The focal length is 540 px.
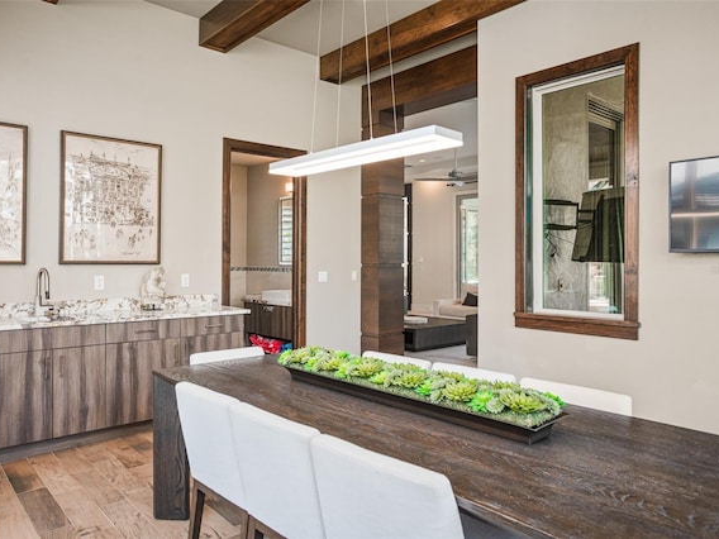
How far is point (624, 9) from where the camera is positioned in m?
3.17

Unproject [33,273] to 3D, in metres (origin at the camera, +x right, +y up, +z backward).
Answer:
(-2.19, -0.03, -3.57)

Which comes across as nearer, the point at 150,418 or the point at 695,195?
the point at 695,195

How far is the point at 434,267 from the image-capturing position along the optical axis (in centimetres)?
1107

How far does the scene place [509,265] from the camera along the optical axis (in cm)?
372

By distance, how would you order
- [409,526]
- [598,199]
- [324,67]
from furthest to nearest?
[324,67]
[598,199]
[409,526]

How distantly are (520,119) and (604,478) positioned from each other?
2.81 metres

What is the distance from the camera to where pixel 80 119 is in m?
3.79

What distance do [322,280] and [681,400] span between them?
10.4 feet

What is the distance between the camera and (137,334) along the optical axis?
3.65 m

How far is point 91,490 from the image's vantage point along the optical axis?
2.83 metres

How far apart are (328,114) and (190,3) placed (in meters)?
1.65

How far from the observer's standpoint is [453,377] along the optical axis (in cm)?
201

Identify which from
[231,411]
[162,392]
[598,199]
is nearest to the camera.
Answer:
[231,411]

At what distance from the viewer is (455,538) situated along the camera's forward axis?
3.83ft

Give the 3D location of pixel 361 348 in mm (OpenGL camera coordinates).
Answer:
(18, -793, -5388)

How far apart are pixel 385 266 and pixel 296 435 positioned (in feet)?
12.8

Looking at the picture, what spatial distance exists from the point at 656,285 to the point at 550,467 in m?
2.03

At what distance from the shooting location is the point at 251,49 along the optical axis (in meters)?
4.72

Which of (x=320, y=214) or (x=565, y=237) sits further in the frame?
(x=320, y=214)

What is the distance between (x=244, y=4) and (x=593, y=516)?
385cm

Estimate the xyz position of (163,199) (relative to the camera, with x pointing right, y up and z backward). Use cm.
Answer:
(-154, 55, -421)
